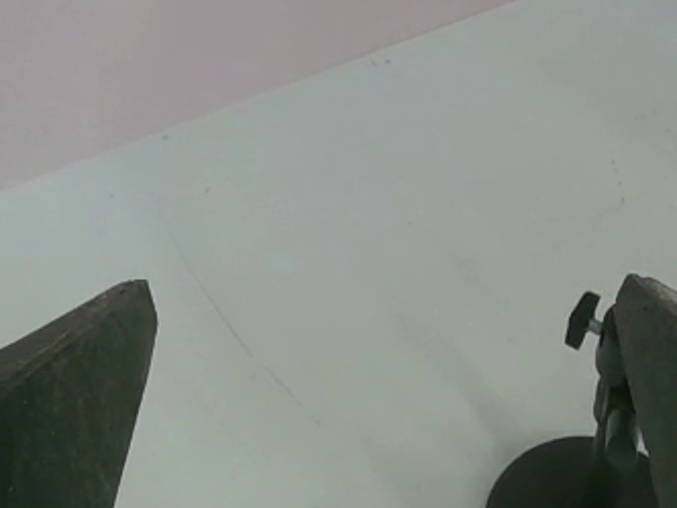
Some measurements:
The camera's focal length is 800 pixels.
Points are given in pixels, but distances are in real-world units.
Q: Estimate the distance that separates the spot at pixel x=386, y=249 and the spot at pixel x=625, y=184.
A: About 199 mm.
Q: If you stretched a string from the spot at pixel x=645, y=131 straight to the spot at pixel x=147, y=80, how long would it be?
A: About 428 mm.
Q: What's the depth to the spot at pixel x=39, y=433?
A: About 111 mm.
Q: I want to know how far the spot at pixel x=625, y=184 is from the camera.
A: About 618 mm.
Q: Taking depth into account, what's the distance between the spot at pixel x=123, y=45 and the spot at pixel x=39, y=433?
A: About 589 mm.
